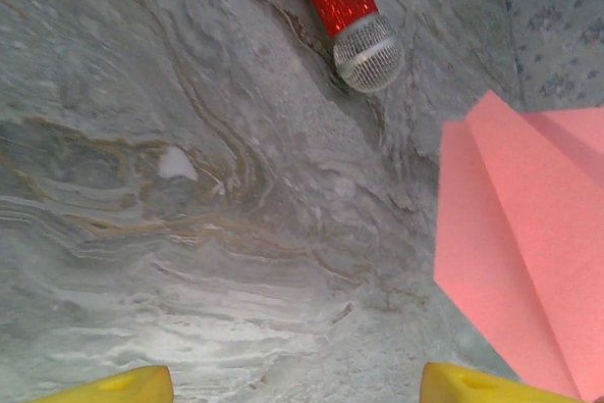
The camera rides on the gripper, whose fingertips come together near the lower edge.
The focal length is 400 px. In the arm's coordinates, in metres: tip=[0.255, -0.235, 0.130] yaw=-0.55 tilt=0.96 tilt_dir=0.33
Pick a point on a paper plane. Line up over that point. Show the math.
Paper plane: pixel (529, 256)
Going straight down, the gripper lands at: (119, 359)
Offset right in the image: about 0.168 m
Offset up in the image: about 0.050 m
Image right, in the arm's axes = (cos(yaw), sin(yaw)) = (cos(-0.55), sin(-0.55)) = (0.853, -0.523)
Image up, in the arm's axes = (-sin(yaw), cos(yaw)) = (0.523, 0.853)
Move = offset right * image right + offset up * image up = 0.168 * (0.853, -0.523) + 0.050 * (0.523, 0.853) = (0.169, -0.045) m
Goal = tip + move = (0.255, -0.235) + (0.169, -0.045) = (0.424, -0.280) m
Length of the move = sqrt(0.169^2 + (-0.045)^2) = 0.175 m
Lined up already (within 0.02 m)? 0.175 >= 0.02, so no
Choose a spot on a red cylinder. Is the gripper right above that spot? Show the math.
Red cylinder: pixel (366, 52)
Going straight down, the gripper lands at: (119, 359)
Offset right in the image: about 0.132 m
Offset up in the image: about 0.200 m
Image right, in the arm's axes = (cos(yaw), sin(yaw)) = (cos(-0.55), sin(-0.55)) = (0.853, -0.523)
Image up, in the arm's axes = (-sin(yaw), cos(yaw)) = (0.523, 0.853)
Move = offset right * image right + offset up * image up = 0.132 * (0.853, -0.523) + 0.200 * (0.523, 0.853) = (0.217, 0.102) m
Goal = tip + move = (0.255, -0.235) + (0.217, 0.102) = (0.472, -0.133) m
Length of the move = sqrt(0.217^2 + 0.102^2) = 0.240 m
Lined up (within 0.02 m)? 0.240 >= 0.02, so no
